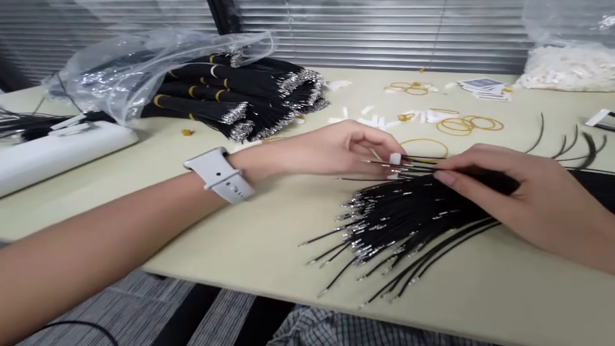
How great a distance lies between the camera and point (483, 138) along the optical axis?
10.56 inches

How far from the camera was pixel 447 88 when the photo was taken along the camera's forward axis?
0.394 meters

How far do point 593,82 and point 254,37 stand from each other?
1.985 feet

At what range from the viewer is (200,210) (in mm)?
204

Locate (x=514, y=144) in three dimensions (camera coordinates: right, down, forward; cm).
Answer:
(24.7, -4.1, 25.4)

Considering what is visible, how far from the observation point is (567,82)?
335 mm

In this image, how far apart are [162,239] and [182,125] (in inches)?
9.11

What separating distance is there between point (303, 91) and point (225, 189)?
9.77 inches

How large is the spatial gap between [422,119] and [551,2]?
14.20 inches

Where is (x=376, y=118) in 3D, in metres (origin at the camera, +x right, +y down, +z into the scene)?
(0.098, -0.102, 0.319)

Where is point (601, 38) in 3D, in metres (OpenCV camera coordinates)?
(0.507, -0.298, 0.291)

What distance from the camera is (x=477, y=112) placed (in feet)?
1.039

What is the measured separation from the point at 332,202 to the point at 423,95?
323mm

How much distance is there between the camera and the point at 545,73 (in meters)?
0.345

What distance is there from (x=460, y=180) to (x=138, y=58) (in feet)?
1.332

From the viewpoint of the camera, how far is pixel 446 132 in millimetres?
284

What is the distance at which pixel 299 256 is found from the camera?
0.187 meters

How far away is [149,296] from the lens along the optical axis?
0.968 meters
